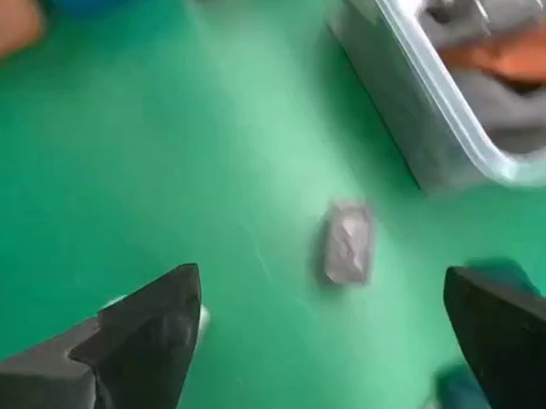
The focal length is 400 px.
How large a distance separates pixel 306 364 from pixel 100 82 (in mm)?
330

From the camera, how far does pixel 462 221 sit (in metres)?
0.360

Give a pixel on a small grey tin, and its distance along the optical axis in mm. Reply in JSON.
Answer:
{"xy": [347, 243], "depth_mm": 277}

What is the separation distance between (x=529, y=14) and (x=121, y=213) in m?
0.345

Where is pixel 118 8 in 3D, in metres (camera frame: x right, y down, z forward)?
(-0.157, -0.201, 0.419)

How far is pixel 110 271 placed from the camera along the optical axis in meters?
0.363

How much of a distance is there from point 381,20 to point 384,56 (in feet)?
0.102

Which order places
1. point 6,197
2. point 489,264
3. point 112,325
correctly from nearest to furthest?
point 112,325 → point 489,264 → point 6,197

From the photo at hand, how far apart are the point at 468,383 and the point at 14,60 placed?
0.518m

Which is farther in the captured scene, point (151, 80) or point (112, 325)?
point (151, 80)

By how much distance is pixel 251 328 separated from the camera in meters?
0.349

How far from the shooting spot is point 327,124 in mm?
384

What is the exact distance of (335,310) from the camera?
0.349 meters

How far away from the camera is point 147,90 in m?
0.398

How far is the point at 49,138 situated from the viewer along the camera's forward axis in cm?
39.2

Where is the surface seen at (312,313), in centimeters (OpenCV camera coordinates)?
(3.5, 9.5, 34.9)

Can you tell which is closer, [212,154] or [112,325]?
[112,325]

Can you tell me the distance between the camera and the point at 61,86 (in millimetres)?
403
